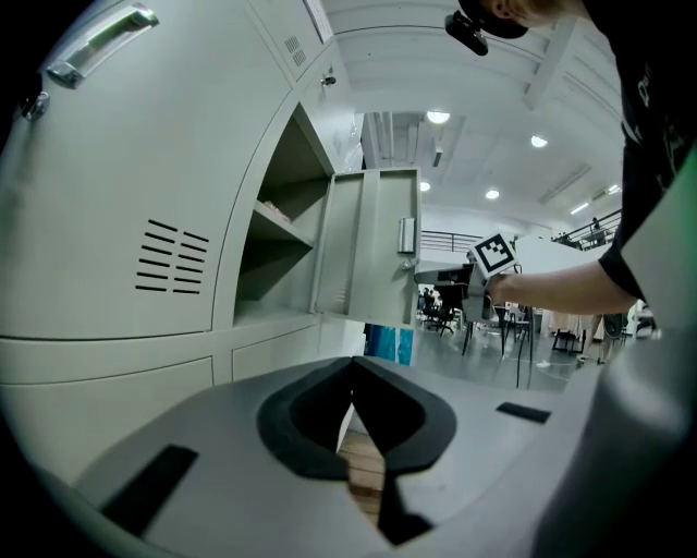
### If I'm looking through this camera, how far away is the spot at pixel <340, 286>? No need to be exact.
Approx. 42 centimeters.

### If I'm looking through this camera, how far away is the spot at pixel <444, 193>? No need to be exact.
Approx. 473 centimeters.

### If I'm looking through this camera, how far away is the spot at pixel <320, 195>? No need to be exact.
Approx. 49 centimeters.

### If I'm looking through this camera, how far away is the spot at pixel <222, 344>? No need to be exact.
Approx. 16 centimeters.

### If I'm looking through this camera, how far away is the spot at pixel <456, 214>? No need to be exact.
Approx. 493 centimeters.

